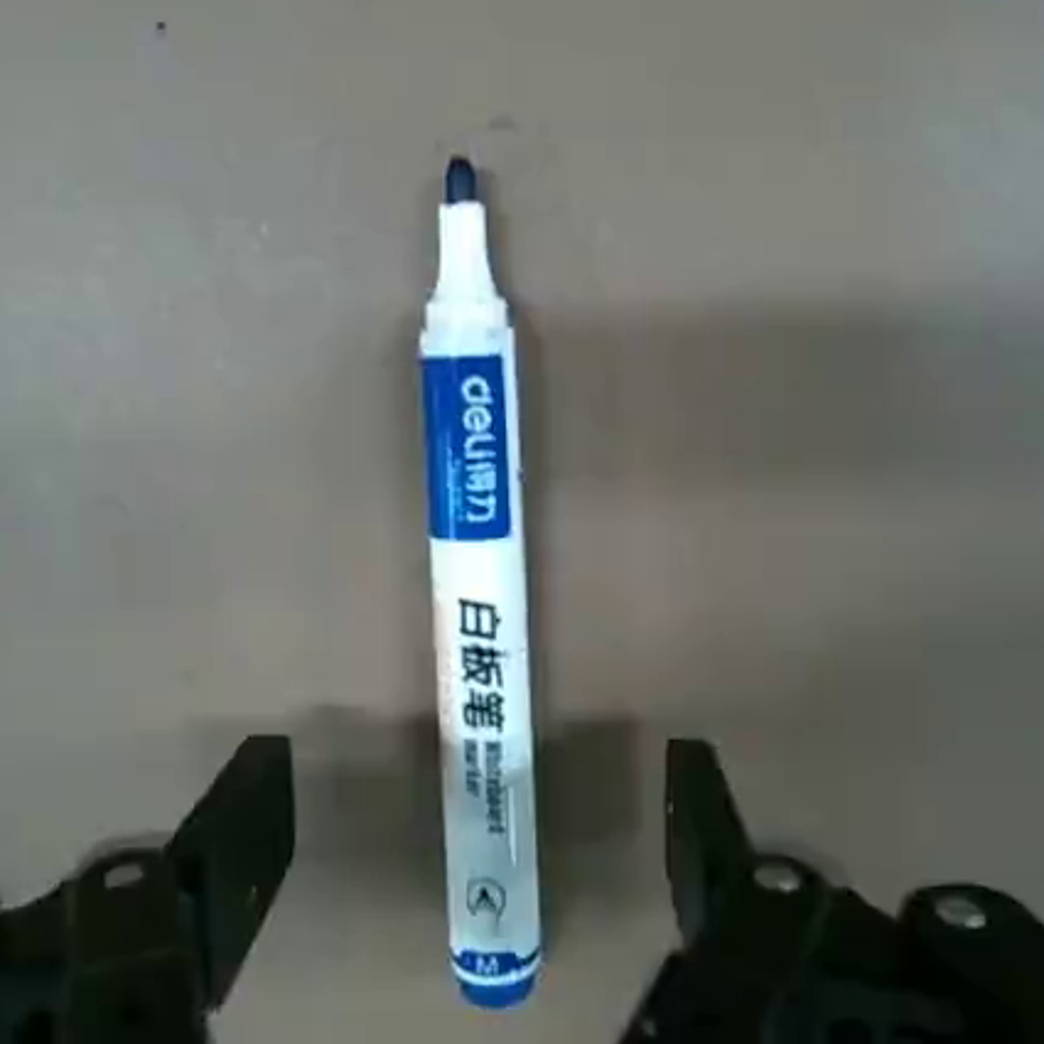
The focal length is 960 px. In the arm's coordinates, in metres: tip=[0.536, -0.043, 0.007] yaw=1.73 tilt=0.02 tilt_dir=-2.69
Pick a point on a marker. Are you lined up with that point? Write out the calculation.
Marker: at (465, 342)
Going straight down, the gripper lands at: (481, 777)
Error right in the picture ≈ -0.001 m
Error up in the picture ≈ 0.071 m
Picture right, in the arm's axes = (cos(yaw), sin(yaw)) = (cos(1.73), sin(1.73)) = (-0.159, 0.987)
Picture up, in the arm's axes = (-sin(yaw), cos(yaw)) = (-0.987, -0.159)
Move = error right × picture right + error up × picture up = -0.001 × (-0.159, 0.987) + 0.071 × (-0.987, -0.159) = (-0.070, -0.012) m
New position = tip + move = (0.536, -0.043) + (-0.070, -0.012) = (0.466, -0.055) m
Length of the move = √((-0.070)² + (-0.012)²) = 0.071 m
Lined up (within 0.02 m)? 0.071 ≥ 0.02, so no
